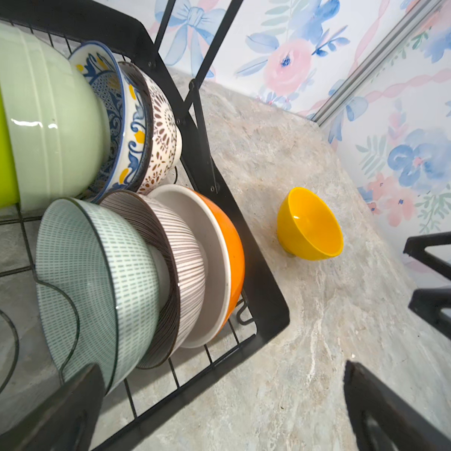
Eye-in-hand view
- From the hand camera, give the dish rack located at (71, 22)'s vertical offset from the gripper centerline. Use cm. No need to be exact. Digits only. Use signs: + is down.
= -16
- From the hand camera, give the blue-and-yellow patterned bowl located at (91, 58)'s vertical offset from the gripper centerline. Use cm. No need to be exact. Digits only. Count down as positive.
= -11
- Are the jaws nearer the orange bowl located at (232, 241) or the yellow bowl located at (309, 243)?
= orange bowl
